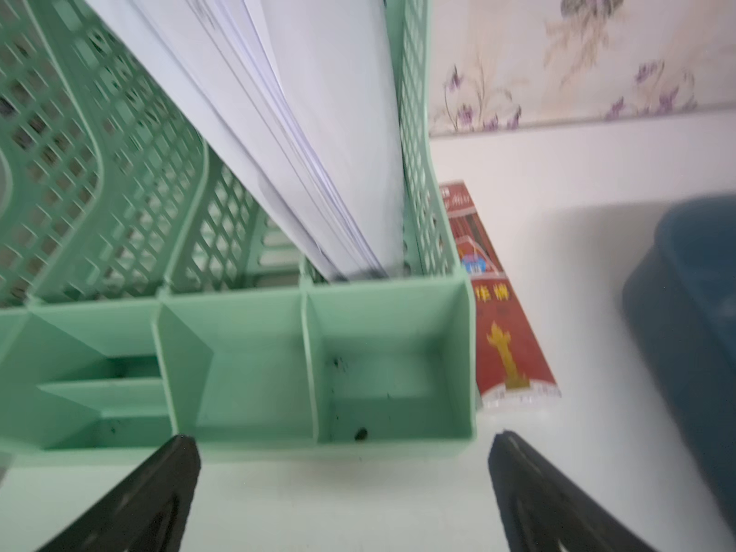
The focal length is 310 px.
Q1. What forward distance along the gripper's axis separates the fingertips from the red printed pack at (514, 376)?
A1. 8.4 cm

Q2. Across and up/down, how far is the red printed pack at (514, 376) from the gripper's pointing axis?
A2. 10.7 cm right; 5.5 cm down

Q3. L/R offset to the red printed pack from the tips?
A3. 10.7 cm right

